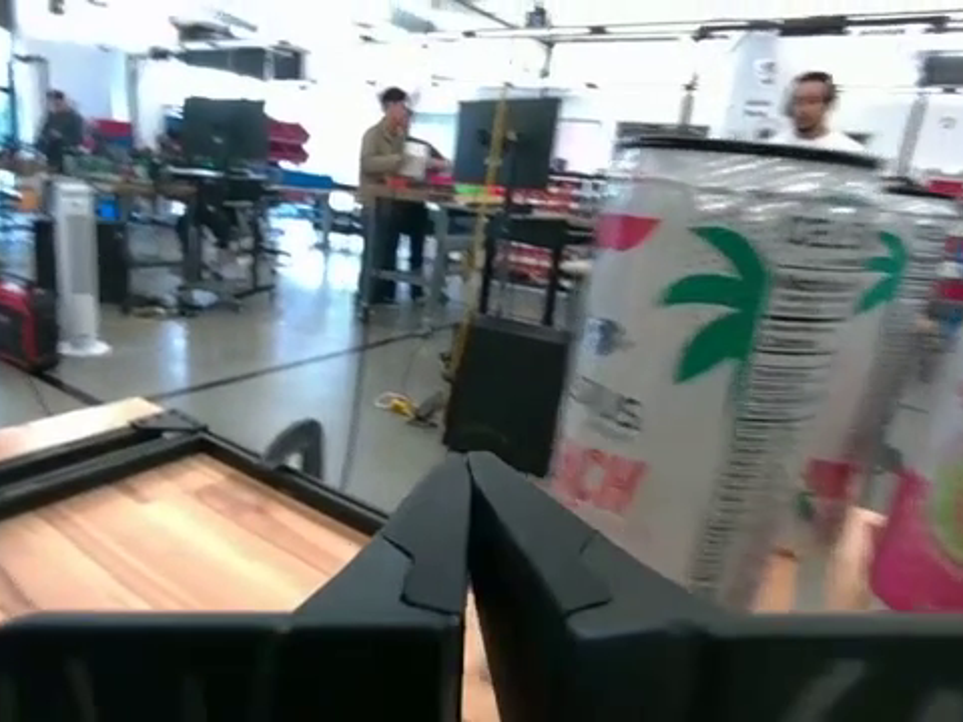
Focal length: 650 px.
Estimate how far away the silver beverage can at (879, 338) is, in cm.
26.4
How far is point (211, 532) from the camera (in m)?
0.555
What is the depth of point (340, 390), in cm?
332.0
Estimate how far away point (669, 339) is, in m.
0.137
